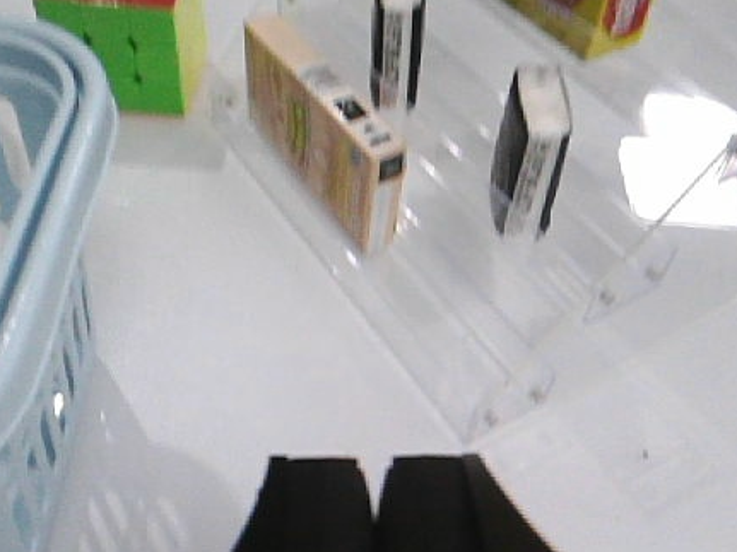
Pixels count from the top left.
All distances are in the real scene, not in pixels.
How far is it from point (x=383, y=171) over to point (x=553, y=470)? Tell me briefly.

Roughly 18.4 cm in a straight line.

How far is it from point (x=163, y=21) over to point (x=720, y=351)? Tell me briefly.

Roughly 39.6 cm in a straight line.

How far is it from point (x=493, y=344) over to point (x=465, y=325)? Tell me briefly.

Roughly 2.0 cm in a straight line.

